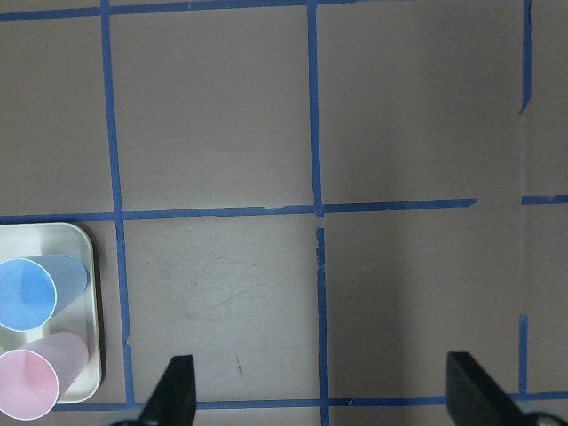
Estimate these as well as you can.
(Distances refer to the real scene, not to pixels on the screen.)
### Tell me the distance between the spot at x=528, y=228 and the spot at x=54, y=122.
Approximately 57.5 cm.

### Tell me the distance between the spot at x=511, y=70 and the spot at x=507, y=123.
Approximately 6.0 cm.

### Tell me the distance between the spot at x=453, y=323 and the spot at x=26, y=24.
Approximately 61.8 cm.

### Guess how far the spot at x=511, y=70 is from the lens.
47.1 cm, roughly.

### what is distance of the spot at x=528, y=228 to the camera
48.5 cm from the camera.

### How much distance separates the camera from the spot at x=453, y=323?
Depth: 49.6 cm.

